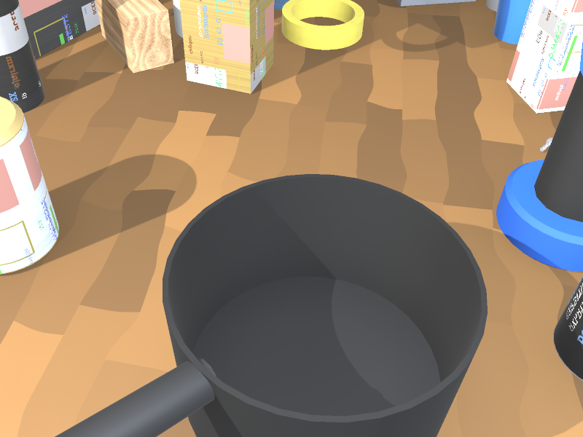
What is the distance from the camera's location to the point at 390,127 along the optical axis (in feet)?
1.950

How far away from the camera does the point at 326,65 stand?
67.8 centimetres

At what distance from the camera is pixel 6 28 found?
53.8 cm

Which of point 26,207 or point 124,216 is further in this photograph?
point 124,216

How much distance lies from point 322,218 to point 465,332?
0.120 metres

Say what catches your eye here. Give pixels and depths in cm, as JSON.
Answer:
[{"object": "block", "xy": [137, 32], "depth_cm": 62.7}, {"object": "pot", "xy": [310, 317], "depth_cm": 41.6}]

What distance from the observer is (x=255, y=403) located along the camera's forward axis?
0.267 metres

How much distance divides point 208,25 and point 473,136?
0.278 m

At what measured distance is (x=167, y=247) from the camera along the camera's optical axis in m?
0.465

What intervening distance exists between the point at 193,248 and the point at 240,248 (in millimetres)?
50

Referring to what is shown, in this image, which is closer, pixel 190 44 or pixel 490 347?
pixel 490 347

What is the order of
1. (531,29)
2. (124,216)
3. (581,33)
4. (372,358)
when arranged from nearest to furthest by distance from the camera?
1. (372,358)
2. (124,216)
3. (581,33)
4. (531,29)

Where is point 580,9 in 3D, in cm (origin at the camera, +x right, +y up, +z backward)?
(25.9, 18.7, -54.7)

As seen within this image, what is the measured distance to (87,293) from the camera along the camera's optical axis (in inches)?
16.93

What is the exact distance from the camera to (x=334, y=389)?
376 mm

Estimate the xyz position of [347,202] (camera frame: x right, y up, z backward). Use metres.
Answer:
(0.036, 0.011, -0.394)

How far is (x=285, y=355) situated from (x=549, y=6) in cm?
42.4

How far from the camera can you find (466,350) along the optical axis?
1.063 feet
